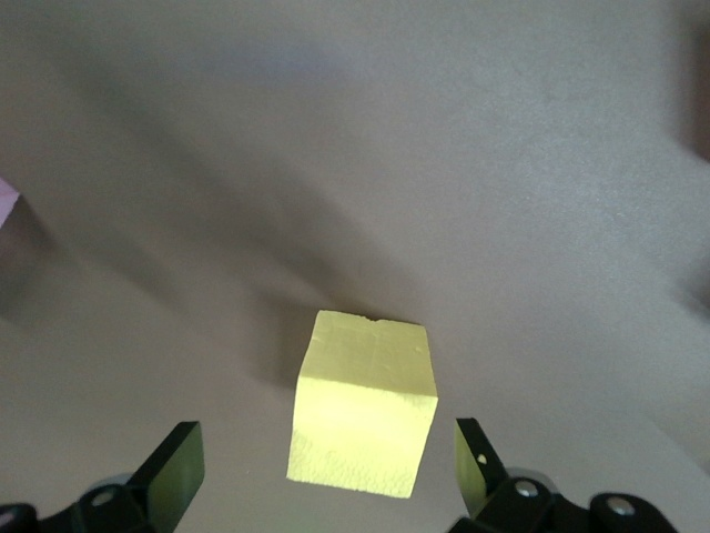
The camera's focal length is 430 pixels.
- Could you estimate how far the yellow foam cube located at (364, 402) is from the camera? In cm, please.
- 18.3 cm.
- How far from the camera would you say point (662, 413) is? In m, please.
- 0.244 m.
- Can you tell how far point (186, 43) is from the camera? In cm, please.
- 18.8 cm.
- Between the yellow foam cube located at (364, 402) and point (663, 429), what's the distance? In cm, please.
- 19.1 cm.
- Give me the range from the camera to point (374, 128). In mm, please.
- 197 mm.
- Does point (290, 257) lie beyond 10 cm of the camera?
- Yes.
